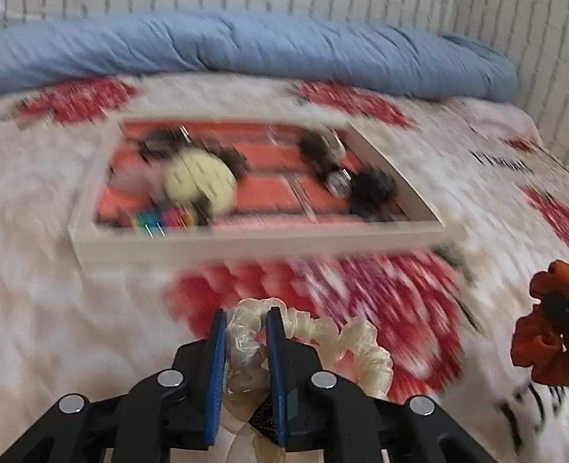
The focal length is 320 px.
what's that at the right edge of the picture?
a crumpled orange fabric item, maybe a scrunchie
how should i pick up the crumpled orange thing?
pinch it gently by a fold
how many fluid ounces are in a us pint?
there are 16 fluid ounces in a us pint.
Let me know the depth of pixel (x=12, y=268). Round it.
about 19 centimeters
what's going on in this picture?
a gripper is holding a crinkled beige band over a white and red patterned cloth, with a tray of small items behind it and a rolled blue bundle at the back.
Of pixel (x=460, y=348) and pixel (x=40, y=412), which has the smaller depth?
pixel (x=40, y=412)
